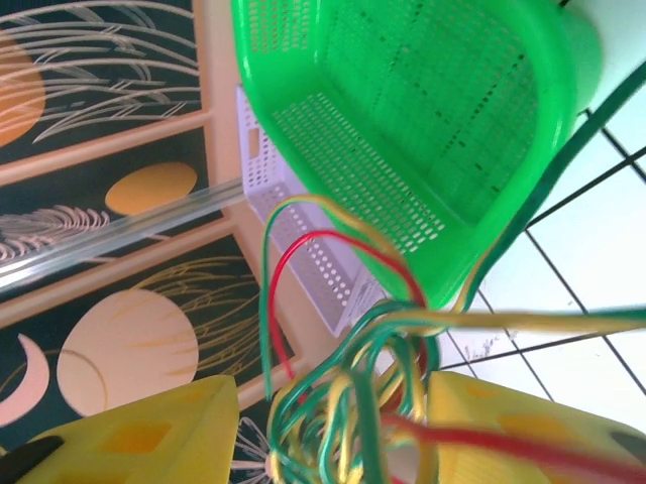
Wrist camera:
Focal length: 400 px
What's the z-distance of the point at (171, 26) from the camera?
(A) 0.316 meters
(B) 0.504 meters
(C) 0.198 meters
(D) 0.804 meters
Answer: (B) 0.504 meters
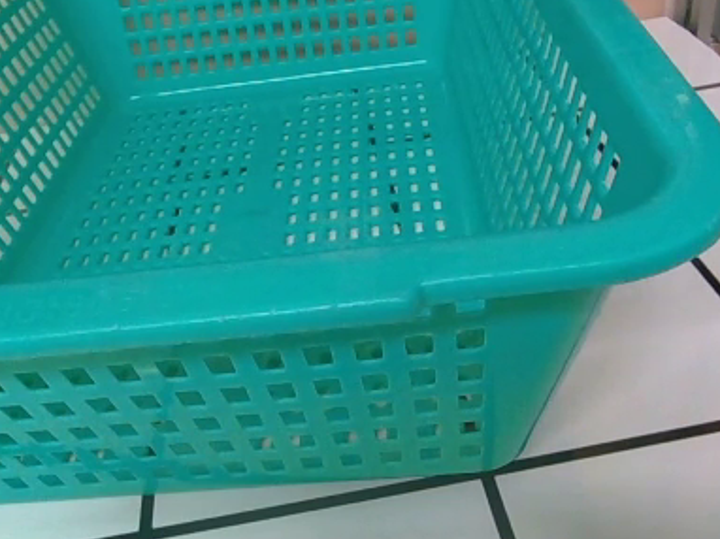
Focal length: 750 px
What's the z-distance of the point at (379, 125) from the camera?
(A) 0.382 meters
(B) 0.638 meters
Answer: (A) 0.382 meters
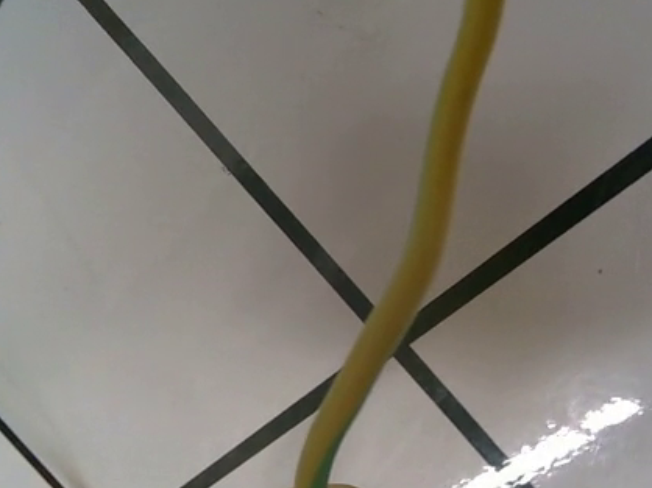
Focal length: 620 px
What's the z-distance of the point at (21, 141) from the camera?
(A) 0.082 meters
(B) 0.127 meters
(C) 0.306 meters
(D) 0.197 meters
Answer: (B) 0.127 meters
